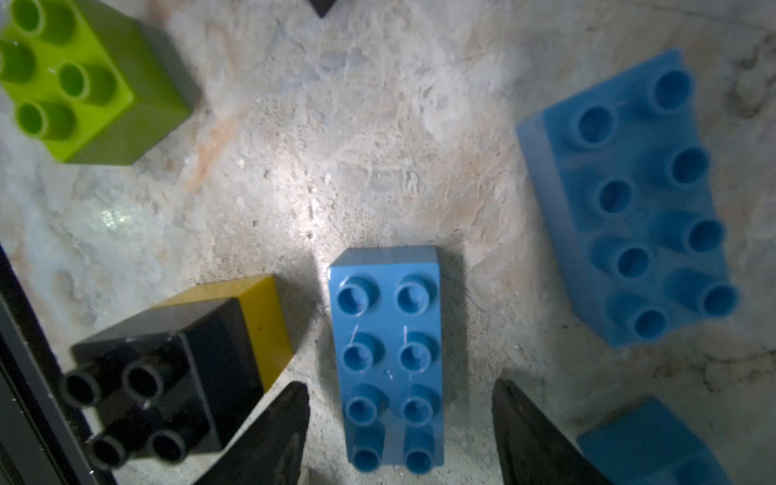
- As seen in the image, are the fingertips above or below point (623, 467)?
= above
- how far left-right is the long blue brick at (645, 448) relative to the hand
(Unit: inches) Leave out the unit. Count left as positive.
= -3.1
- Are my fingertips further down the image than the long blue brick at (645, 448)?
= no
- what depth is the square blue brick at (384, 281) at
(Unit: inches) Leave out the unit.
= 2.9
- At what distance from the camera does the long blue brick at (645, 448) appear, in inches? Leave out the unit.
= 3.4
